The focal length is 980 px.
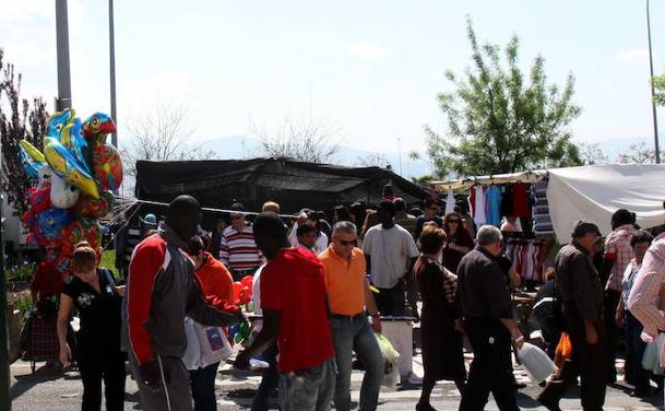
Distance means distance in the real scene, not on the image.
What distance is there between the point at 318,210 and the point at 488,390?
30.5ft

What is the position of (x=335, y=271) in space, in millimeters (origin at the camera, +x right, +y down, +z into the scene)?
(21, 526, 7831)

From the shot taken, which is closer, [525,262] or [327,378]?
[327,378]

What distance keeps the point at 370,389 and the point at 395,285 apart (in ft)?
10.0

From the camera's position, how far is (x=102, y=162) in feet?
39.6

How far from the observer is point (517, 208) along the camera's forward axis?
1844cm

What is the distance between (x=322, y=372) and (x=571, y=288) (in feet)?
12.3

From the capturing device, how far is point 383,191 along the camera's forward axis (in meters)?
18.1

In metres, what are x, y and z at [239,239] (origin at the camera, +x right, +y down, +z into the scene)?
(-1.34, 0.50, 14.01)

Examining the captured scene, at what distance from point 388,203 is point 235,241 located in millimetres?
3627

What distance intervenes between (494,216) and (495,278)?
9.77m

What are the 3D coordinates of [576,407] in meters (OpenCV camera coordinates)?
(2.31, 1.92, 9.61)

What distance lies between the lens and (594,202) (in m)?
15.5

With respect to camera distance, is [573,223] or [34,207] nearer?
[34,207]

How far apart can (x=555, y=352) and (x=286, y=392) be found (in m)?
4.76

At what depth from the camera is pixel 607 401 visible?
9.82m

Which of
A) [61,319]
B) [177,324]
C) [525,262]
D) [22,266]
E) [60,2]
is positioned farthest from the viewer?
[22,266]

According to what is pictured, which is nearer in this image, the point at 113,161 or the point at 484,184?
the point at 113,161

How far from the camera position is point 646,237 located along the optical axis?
971cm

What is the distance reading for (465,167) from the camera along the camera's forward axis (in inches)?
1286

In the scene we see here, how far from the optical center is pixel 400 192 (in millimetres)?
18811

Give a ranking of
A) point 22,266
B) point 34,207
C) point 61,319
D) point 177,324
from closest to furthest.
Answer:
point 177,324
point 61,319
point 34,207
point 22,266

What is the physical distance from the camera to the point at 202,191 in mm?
16973
